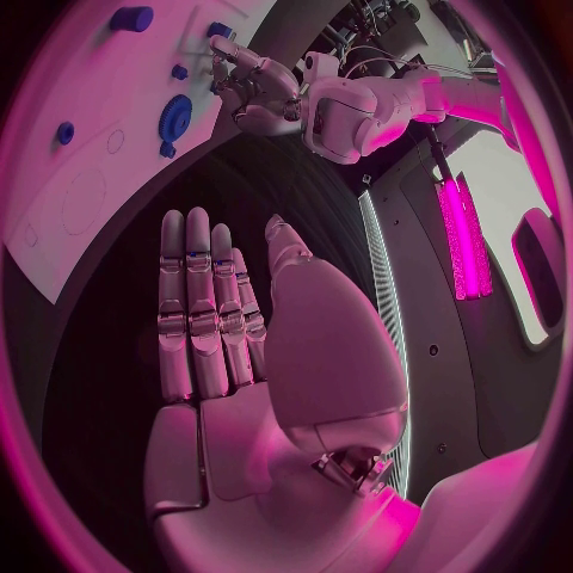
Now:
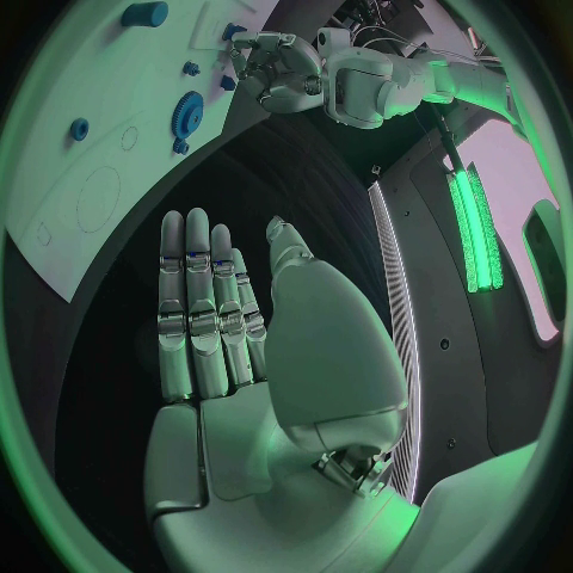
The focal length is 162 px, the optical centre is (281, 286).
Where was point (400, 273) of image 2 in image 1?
[389, 283]
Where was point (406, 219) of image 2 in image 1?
[395, 227]
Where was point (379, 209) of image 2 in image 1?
[368, 217]
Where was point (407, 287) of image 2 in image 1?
[396, 296]
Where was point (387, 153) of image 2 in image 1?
[378, 163]
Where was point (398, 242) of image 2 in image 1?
[387, 251]
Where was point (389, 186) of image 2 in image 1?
[379, 196]
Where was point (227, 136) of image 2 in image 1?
[216, 141]
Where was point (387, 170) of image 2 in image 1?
[377, 179]
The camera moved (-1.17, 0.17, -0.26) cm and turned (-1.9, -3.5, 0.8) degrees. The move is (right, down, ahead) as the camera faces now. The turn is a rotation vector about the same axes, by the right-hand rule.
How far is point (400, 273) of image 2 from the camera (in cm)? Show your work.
Same point in image 1: (389, 283)
Lens distortion: too large to triangulate
Depth by eye ≈ 152.4 cm
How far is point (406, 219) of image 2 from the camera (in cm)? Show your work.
Same point in image 1: (395, 227)
Lens distortion: too large to triangulate
Depth by eye ≈ 166.8 cm
